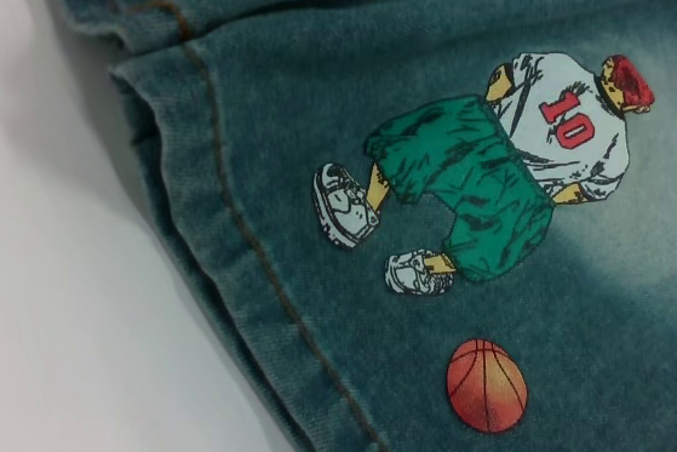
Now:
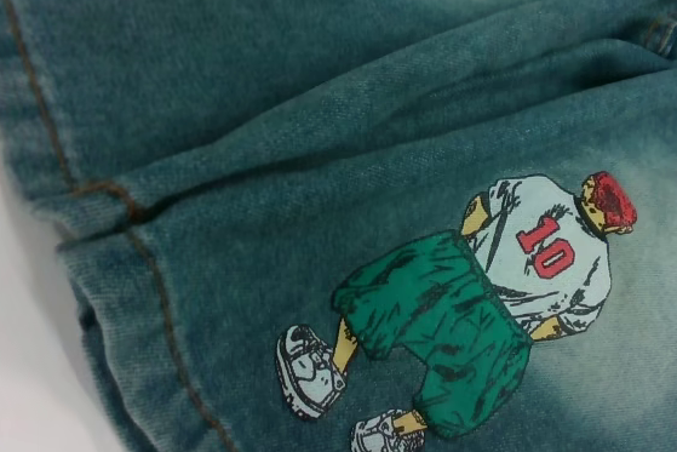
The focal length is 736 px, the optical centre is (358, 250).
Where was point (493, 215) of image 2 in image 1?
[517, 85]
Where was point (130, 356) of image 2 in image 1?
[182, 168]
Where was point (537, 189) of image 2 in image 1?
[558, 65]
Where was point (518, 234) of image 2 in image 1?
[541, 105]
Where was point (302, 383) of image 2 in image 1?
[338, 214]
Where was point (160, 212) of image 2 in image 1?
[210, 31]
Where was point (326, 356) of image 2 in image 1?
[360, 194]
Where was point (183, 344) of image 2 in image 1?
[228, 166]
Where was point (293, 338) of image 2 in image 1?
[329, 174]
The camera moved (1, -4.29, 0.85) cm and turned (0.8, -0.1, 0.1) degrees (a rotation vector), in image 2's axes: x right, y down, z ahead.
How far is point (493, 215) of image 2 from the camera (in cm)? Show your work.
Same point in image 1: (517, 85)
Lens distortion: small
Without the rotation = (517, 85) rotated by (-0.8, 0.1, -0.1) degrees = (518, 95)
Parallax in y = 95 - 215 = -120 px
Pixels from centre = 95 - 250 = -155 px
Depth = (focal length · move down - pixels from centre · move ahead) / parallax = (736 · (-4.29) - (-155) · 0.85) / (-120) = (-3157.44 - (-131.75)) / (-120) = -3025.69 / (-120) = 25.2 cm
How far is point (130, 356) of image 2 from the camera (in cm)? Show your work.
Same point in image 1: (182, 168)
Lens distortion: small
Without the rotation = (182, 168) rotated by (-0.8, 0.1, -0.1) degrees = (183, 179)
Parallax in y = 179 - 356 = -177 px
Pixels from centre = 179 - 250 = -71 px
Depth = (focal length · move down - pixels from centre · move ahead) / parallax = (736 · (-4.29) - (-71) · 0.85) / (-177) = (-3157.44 - (-60.35)) / (-177) = -3097.09 / (-177) = 17.5 cm
